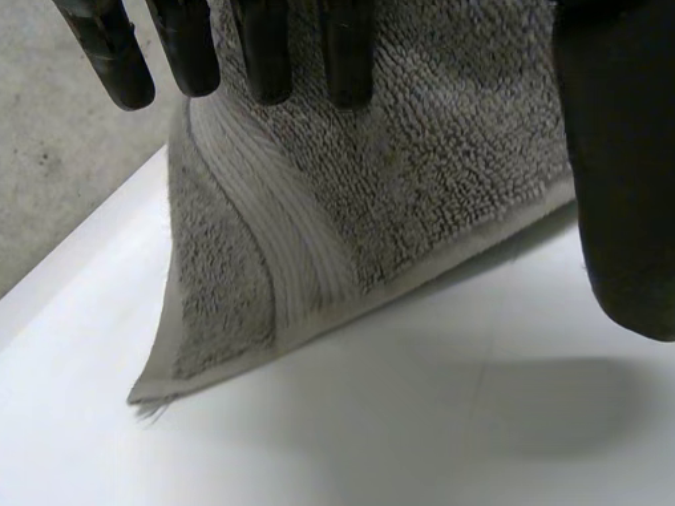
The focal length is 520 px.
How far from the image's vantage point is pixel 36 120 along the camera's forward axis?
1.901ft

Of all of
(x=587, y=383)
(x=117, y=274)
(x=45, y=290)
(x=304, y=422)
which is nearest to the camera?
(x=587, y=383)

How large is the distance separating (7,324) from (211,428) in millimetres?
343

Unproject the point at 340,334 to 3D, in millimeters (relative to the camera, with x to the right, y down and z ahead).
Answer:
(1, 28, 179)

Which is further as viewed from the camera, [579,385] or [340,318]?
[340,318]

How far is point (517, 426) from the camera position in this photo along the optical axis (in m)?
0.119

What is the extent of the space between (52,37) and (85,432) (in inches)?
21.60

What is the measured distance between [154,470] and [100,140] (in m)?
0.550

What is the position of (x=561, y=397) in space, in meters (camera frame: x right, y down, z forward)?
(0.052, 0.033, 0.119)

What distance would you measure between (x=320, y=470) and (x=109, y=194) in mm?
577

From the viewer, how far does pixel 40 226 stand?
0.571 m

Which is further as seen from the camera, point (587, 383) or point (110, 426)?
point (110, 426)

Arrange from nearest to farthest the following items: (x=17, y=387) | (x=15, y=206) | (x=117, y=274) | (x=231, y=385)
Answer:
(x=231, y=385) < (x=17, y=387) < (x=117, y=274) < (x=15, y=206)

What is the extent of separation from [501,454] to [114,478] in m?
0.138

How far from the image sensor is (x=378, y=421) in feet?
0.466

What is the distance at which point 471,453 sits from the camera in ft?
0.396

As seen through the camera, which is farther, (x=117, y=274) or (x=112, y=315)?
(x=117, y=274)

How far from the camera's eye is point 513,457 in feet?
0.376

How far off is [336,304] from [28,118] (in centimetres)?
54.4

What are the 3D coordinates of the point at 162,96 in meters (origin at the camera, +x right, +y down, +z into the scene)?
(-0.235, -0.211, 0.704)

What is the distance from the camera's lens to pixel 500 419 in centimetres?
12.3

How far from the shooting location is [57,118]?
1.957 feet

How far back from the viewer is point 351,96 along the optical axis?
153mm
